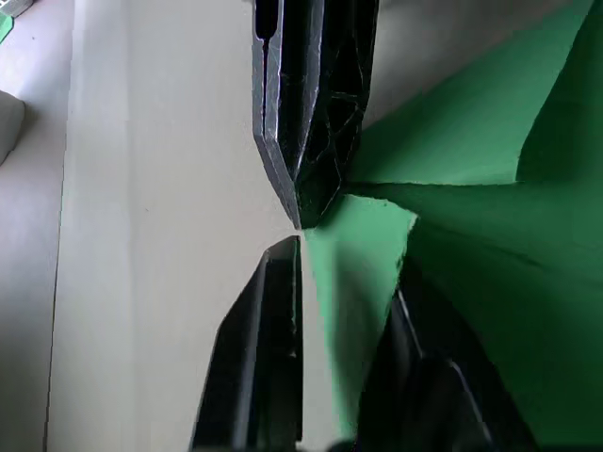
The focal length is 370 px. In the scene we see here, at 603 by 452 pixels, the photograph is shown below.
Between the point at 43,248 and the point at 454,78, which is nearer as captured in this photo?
the point at 454,78

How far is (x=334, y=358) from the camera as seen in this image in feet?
0.283

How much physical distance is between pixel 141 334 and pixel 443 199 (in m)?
0.130

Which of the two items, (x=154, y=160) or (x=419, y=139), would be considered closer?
(x=419, y=139)

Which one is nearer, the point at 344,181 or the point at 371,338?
the point at 371,338

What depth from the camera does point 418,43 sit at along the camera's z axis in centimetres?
12.4

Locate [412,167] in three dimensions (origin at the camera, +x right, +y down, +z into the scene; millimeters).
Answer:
(31, -16, 106)

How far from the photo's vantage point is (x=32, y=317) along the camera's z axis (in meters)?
0.213

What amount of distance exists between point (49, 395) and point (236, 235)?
13.3 centimetres

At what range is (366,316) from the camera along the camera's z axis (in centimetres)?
7.4

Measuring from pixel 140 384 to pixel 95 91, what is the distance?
0.213m

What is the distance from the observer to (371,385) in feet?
0.230

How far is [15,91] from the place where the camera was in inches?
14.05

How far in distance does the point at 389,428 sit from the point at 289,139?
0.219 ft

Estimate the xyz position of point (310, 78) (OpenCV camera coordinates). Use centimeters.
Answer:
(0.2, -3.4, 8.7)

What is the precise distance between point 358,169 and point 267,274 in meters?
0.056

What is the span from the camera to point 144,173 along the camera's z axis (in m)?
0.190

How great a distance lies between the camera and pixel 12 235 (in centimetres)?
26.4

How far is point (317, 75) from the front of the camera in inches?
3.32

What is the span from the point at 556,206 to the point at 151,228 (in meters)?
0.157

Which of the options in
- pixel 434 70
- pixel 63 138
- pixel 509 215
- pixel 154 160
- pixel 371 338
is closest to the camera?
pixel 371 338

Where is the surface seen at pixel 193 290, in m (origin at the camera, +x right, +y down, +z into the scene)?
(-0.042, 0.026, 0.145)

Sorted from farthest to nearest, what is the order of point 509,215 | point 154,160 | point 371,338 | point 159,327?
point 154,160
point 159,327
point 509,215
point 371,338
